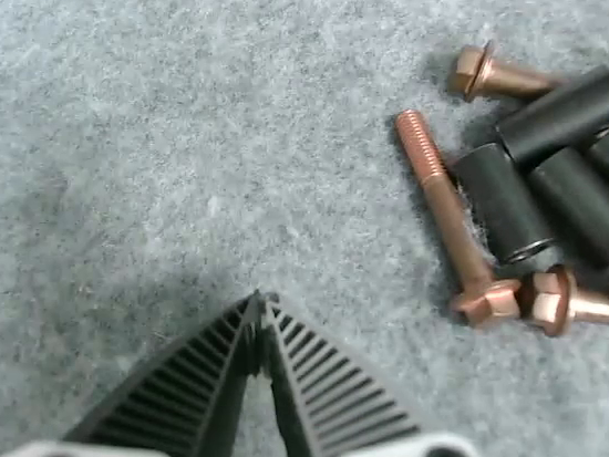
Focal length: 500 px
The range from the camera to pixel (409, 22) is 18 cm.
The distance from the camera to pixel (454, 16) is 18 cm.
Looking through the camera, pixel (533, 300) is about 13 cm away.
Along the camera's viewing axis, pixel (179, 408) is 9 cm out.
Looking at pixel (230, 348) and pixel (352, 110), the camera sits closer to pixel (230, 348).
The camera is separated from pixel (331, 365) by 10 cm.
